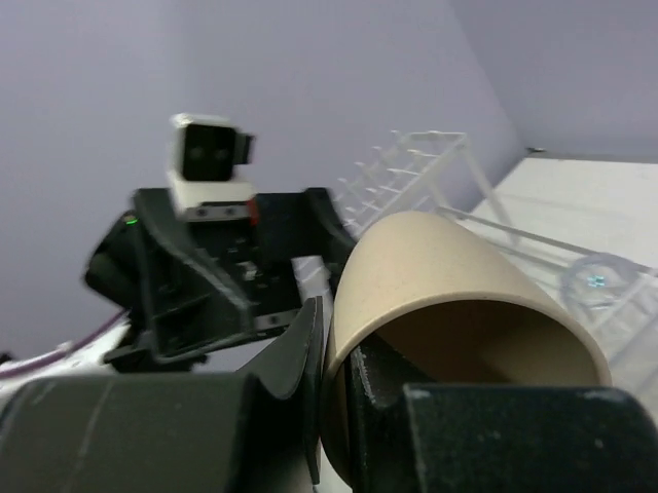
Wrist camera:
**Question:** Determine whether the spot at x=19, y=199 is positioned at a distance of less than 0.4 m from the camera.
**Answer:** no

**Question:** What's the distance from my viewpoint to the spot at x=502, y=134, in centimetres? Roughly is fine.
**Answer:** About 84 cm from the camera.

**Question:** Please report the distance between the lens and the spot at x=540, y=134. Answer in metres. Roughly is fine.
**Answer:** It's roughly 0.80 m from the lens.

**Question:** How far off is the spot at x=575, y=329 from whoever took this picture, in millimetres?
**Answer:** Close to 97 mm.

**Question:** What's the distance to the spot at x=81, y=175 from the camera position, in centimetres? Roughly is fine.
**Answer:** The camera is 61 cm from the spot at x=81, y=175.

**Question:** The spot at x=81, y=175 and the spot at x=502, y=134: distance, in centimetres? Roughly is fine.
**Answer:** ~78 cm

